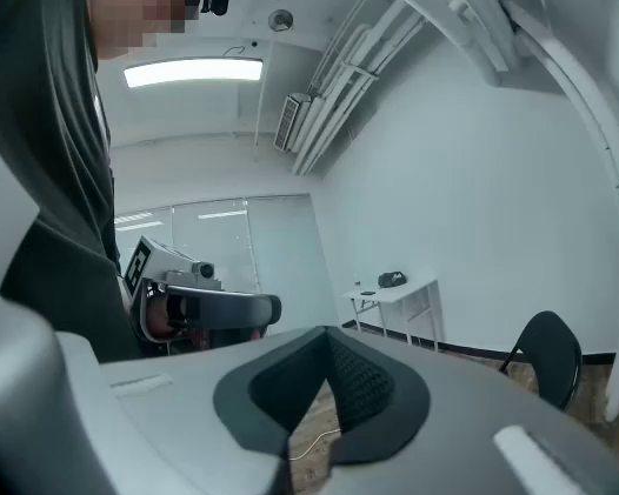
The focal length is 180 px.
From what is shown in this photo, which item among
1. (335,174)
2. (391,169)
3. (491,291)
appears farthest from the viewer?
(335,174)

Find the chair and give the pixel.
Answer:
(546, 354)

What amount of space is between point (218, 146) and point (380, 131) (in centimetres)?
263.3

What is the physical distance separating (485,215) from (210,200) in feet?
10.885

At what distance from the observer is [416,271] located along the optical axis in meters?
1.655

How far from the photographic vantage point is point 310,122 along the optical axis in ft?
6.666

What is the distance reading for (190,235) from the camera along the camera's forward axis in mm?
2415

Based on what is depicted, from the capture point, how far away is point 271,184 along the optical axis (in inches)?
114.75

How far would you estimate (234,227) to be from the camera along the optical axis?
2.647 m

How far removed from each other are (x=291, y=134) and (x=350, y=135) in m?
0.851

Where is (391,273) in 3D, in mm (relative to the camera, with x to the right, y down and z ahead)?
(935, 307, 1905)

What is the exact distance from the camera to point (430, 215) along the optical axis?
1.403 metres

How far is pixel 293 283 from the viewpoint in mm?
2814

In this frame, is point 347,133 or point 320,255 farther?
point 320,255

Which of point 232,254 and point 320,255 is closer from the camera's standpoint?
point 232,254

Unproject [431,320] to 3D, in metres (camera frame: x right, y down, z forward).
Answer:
(1.142, 0.717, 1.405)

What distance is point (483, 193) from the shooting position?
926 mm

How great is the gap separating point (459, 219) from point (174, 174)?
375.5 centimetres
